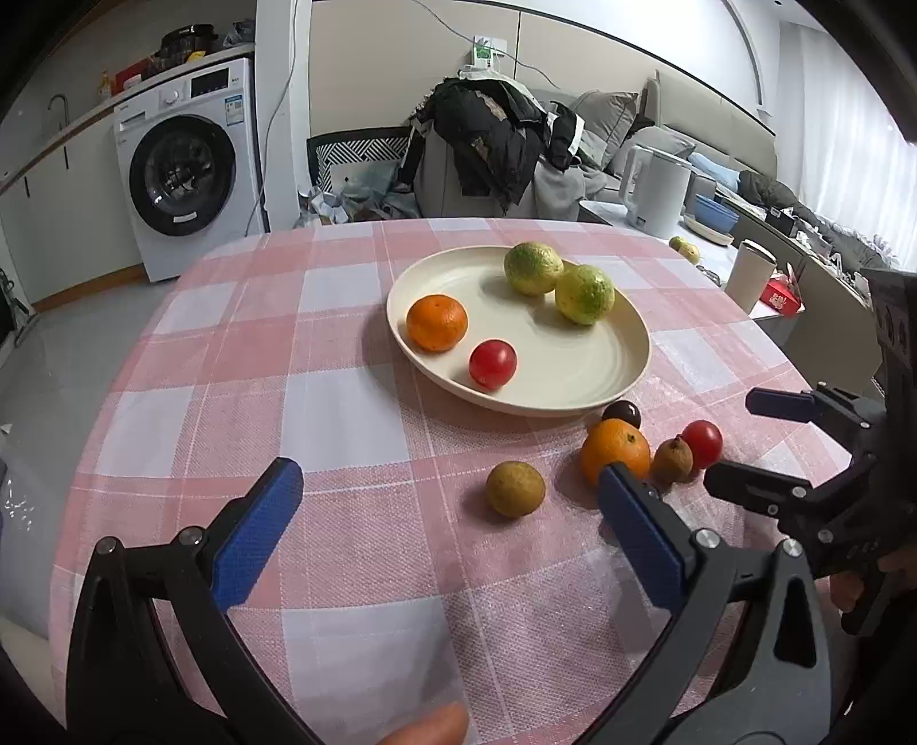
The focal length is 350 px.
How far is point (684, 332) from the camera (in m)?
0.327
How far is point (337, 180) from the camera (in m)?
1.707
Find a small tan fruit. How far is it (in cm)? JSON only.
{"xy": [514, 489], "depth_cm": 16.7}
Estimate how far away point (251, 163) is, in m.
1.108
